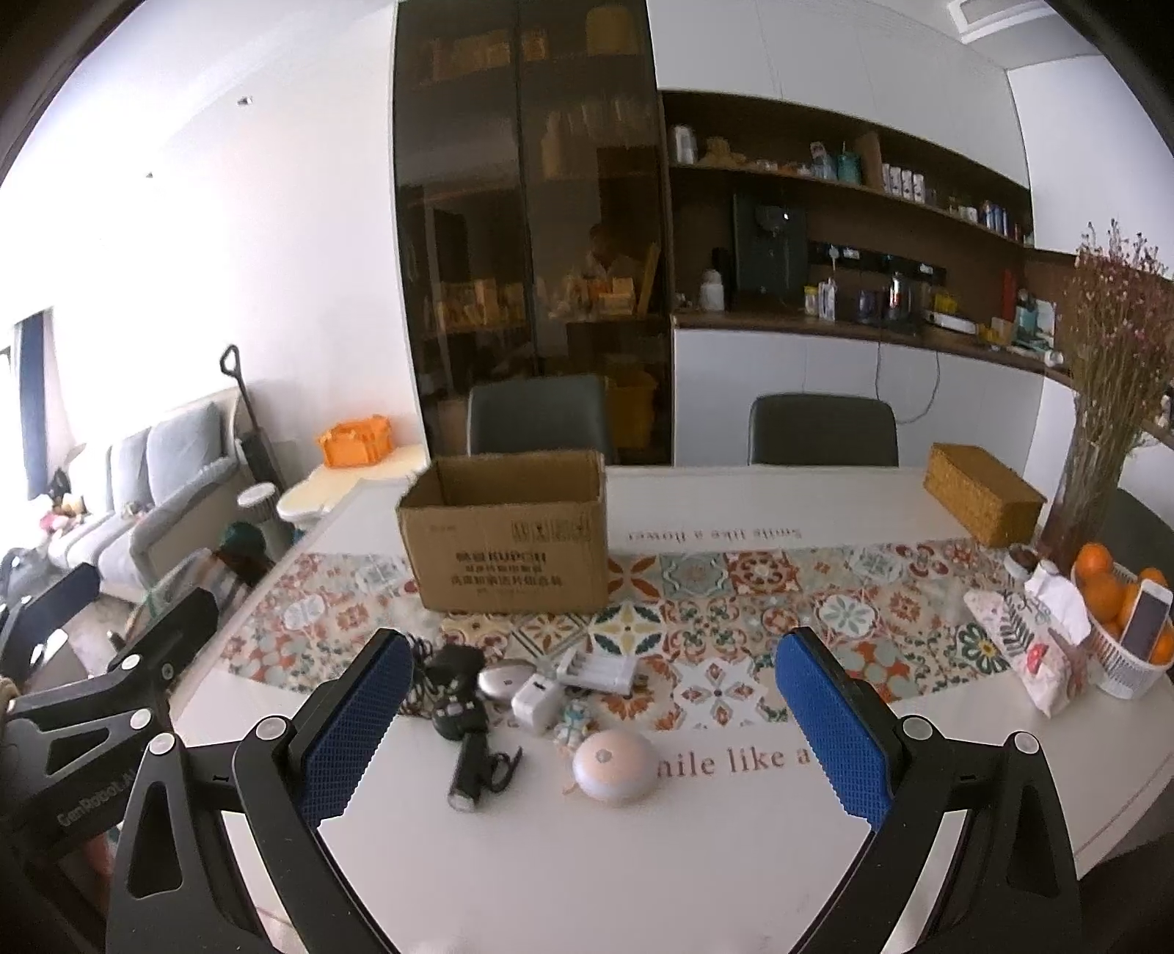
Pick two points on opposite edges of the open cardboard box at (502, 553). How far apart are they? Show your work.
Physical size ≈ 20.8 cm
Edge pixels: (499, 454), (504, 614)
Size in the image = √((504 − 499)² + (614 − 454)²) = 160 px
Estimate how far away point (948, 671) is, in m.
0.38
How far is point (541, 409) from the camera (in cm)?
118.0
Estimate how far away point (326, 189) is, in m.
1.34
